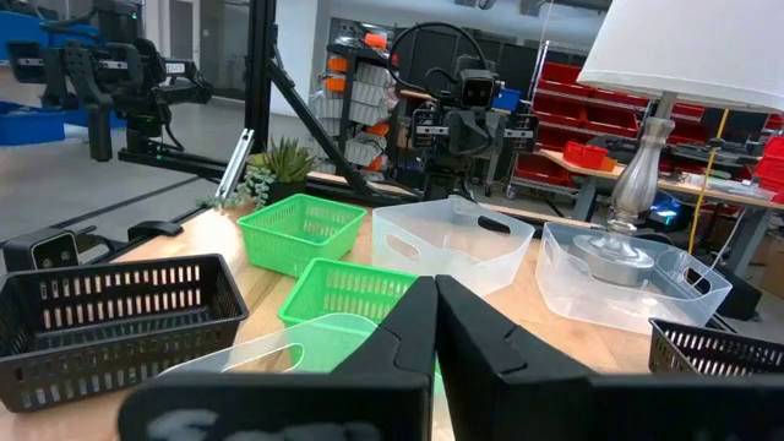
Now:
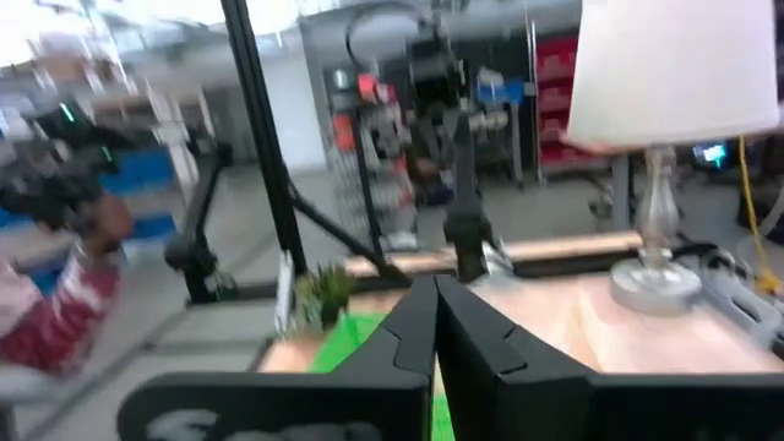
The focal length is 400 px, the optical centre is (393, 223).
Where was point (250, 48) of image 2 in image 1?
out of view
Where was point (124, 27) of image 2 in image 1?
out of view
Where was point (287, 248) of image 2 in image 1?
[251, 127]
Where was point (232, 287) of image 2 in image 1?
[177, 153]
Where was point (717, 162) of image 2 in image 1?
[667, 220]
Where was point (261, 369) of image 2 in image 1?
[187, 222]
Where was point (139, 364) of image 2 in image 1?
hidden
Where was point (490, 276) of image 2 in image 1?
[452, 215]
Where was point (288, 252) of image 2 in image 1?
[251, 131]
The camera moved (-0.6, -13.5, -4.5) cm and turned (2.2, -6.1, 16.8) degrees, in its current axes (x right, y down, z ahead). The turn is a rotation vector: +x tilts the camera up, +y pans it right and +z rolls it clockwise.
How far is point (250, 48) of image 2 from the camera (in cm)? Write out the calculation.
In image 1: out of view, so can't triangulate
Estimated depth ≈ 67.9 cm
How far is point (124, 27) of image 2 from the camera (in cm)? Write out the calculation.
In image 1: out of view, so can't triangulate
Estimated depth ≈ 367.0 cm
